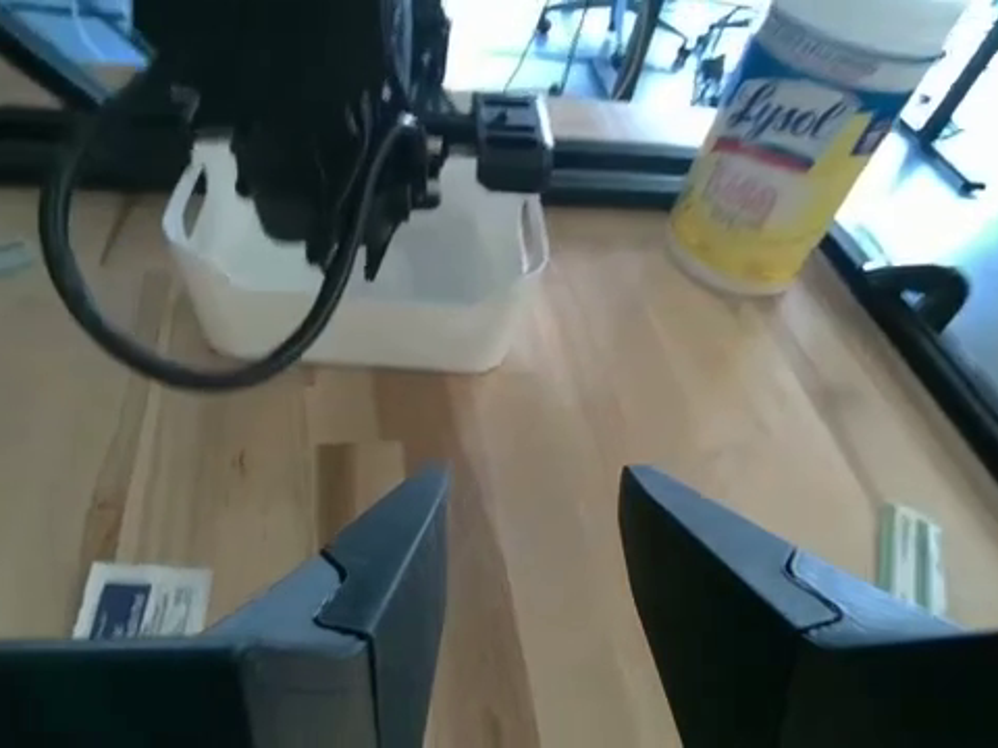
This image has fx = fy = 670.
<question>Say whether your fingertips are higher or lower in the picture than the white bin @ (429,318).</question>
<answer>lower</answer>
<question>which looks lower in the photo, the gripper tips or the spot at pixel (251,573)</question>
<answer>the spot at pixel (251,573)</answer>
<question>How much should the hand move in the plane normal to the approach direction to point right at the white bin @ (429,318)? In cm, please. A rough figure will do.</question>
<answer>4 cm to the left, 5 cm down</answer>
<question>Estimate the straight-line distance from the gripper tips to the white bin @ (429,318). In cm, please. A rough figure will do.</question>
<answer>approximately 27 cm</answer>
